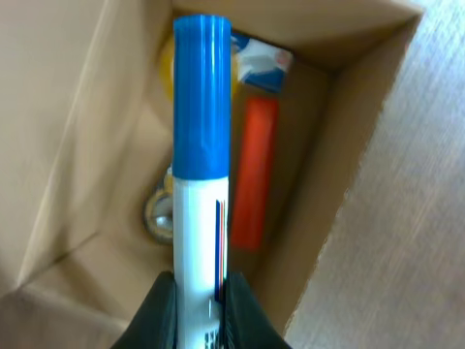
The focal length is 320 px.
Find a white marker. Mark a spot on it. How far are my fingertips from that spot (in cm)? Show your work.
Where the fingertips would meet: pixel (200, 286), depth ≈ 9.5 cm
White marker: pixel (201, 32), depth ≈ 7.5 cm
Ahead = object depth - fingertip depth = 7.5 - 9.5 = -2.0 cm
Right of the fingertips ≈ 0.1 cm
Down from the fingertips ≈ -6.8 cm
Distance = sqrt(ahead^2 + right^2 + down^2) = sqrt((-2.0)^2 + 0.1^2 + (-6.8)^2) = 7.1 cm
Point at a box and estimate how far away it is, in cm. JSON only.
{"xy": [36, 139], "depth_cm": 15.4}
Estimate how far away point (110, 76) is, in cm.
16.9
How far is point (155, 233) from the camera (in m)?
0.245
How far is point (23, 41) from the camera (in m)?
0.155
